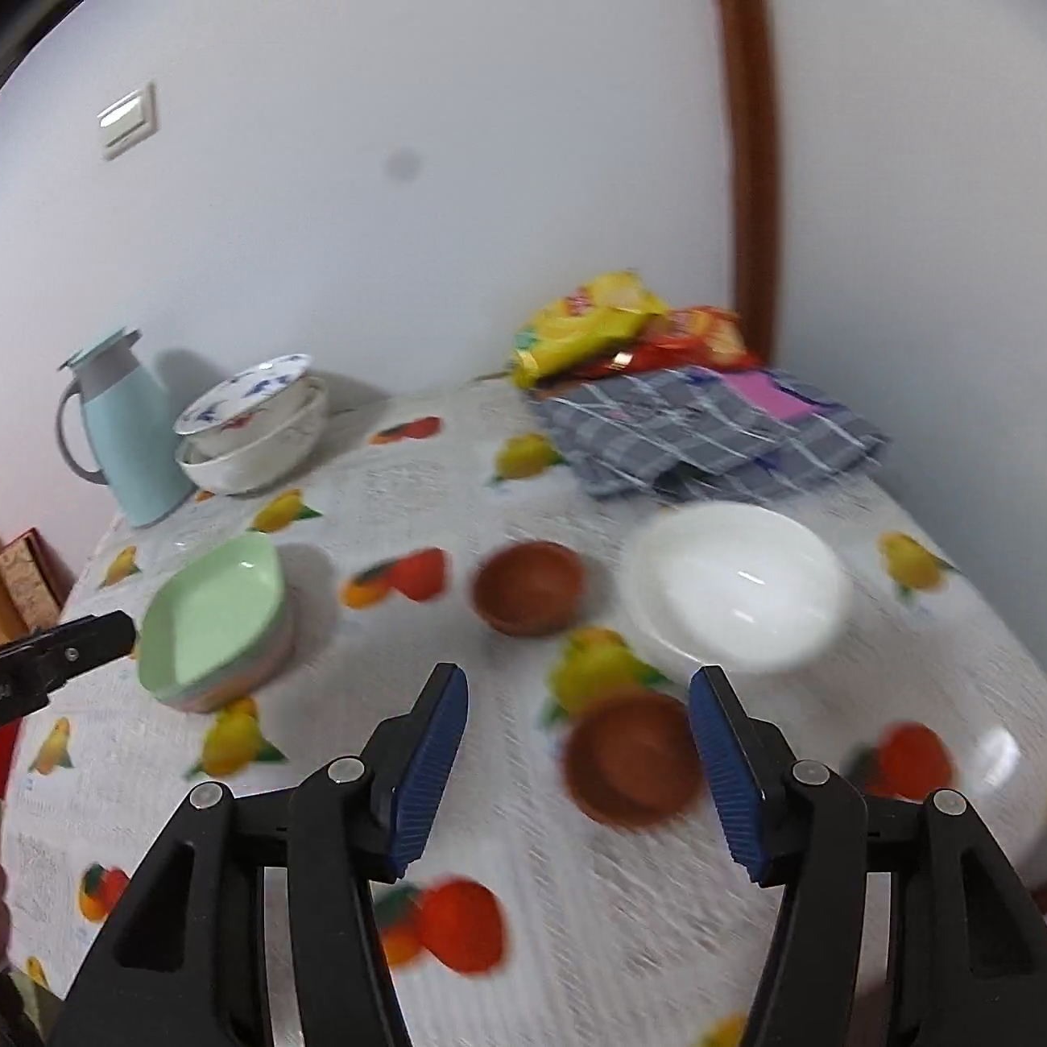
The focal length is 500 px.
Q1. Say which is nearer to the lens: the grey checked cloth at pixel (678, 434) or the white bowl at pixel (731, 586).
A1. white bowl

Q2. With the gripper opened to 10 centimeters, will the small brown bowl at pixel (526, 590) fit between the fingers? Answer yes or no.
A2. yes

